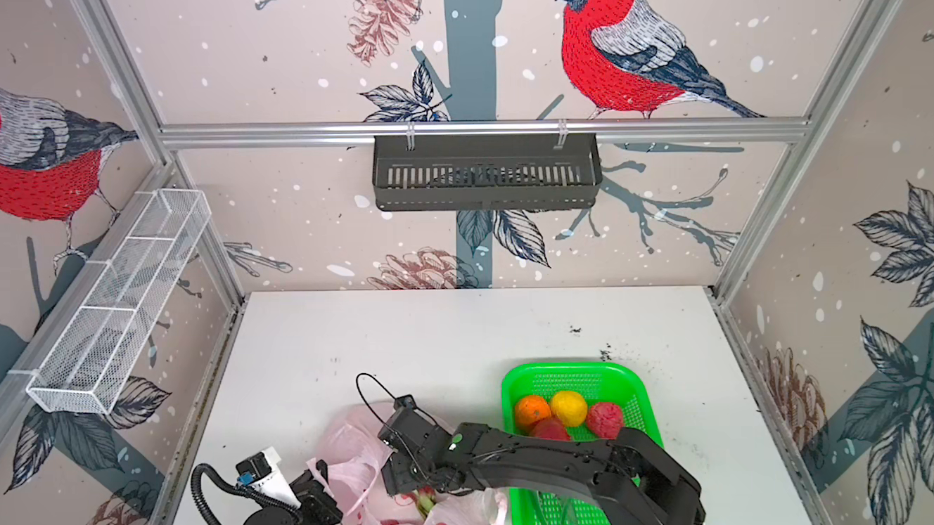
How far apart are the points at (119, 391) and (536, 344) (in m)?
0.795
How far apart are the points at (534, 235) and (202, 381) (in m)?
0.828
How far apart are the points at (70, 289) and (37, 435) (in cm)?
21.1
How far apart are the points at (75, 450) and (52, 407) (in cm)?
13.6
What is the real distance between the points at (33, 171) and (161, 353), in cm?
39.1
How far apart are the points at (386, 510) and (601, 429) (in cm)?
41.8
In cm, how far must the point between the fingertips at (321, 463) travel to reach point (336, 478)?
3.2
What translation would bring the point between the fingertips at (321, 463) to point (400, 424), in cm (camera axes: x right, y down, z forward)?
13.0, -7.5, -8.5
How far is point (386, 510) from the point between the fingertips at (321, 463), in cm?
17.8
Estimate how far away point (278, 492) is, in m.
0.681
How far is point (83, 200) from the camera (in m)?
0.804
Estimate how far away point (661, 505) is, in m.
0.537
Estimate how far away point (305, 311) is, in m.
1.238
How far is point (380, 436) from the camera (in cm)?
72.1
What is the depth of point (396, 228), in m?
1.157
